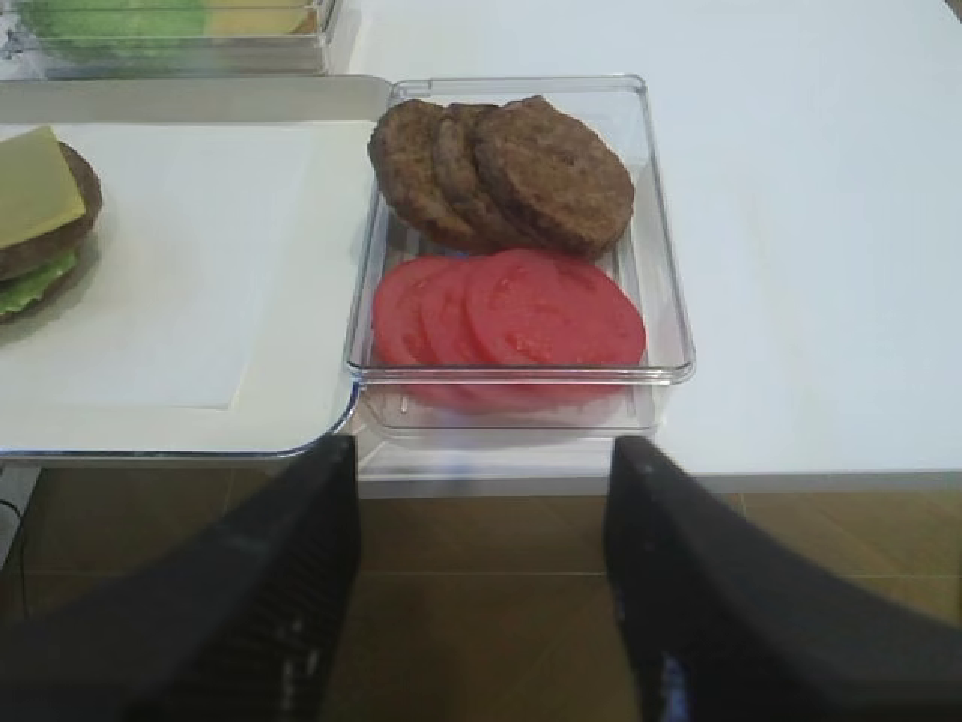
<question>Are my fingertips within 10 centimetres of the cheese slice near <41, 202>?</question>
<answer>nope</answer>
